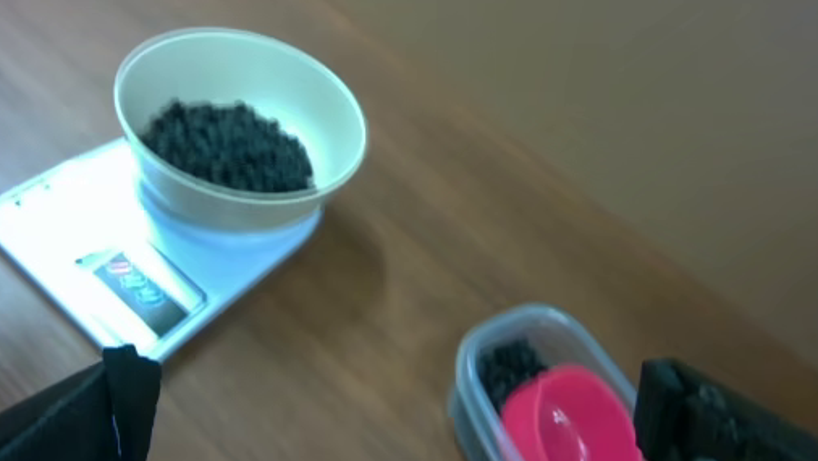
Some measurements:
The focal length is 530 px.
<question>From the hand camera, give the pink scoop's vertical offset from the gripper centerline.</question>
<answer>On the wrist cam picture, the pink scoop is away from where the fingers aim, vertically, by 21.6 cm down.</answer>
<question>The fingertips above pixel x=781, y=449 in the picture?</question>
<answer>Yes.</answer>
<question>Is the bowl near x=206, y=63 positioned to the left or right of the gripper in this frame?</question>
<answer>The bowl near x=206, y=63 is positioned to the gripper's left.</answer>
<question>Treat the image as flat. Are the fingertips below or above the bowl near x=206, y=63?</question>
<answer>The fingertips appear below the bowl near x=206, y=63 in the image.</answer>
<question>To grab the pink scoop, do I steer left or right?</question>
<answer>The pink scoop lies to the gripper's right.</answer>
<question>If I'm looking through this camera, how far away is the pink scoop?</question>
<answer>The pink scoop appears at a camera distance of 35.5 cm.</answer>
